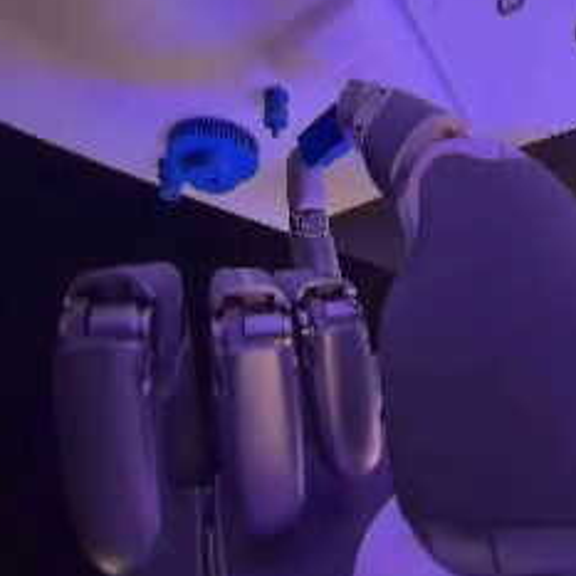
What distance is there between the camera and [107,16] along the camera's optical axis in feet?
0.400

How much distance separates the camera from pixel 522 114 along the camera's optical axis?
156mm

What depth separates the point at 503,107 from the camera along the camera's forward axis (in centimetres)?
15.2

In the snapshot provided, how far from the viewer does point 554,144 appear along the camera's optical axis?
18.4cm

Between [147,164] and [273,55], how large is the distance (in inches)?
5.36

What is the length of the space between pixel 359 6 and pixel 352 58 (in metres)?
0.027

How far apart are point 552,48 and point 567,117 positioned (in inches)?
2.81

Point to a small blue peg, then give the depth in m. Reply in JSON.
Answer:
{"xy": [275, 105], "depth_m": 0.168}

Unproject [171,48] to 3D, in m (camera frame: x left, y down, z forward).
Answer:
(0.060, -0.087, 0.141)

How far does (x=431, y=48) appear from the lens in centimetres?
12.3

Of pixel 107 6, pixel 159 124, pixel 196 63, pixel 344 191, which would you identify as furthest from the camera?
pixel 344 191

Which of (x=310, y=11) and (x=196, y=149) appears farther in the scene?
(x=196, y=149)

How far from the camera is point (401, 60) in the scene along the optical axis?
137 millimetres

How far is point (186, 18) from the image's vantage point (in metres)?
0.126

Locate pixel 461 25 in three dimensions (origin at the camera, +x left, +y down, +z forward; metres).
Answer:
(-0.068, -0.089, 0.108)

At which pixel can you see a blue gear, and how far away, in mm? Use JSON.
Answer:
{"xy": [208, 156], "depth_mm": 205}

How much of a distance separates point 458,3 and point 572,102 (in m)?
0.112

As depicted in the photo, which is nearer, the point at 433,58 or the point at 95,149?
the point at 433,58

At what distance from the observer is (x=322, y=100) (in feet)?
0.559
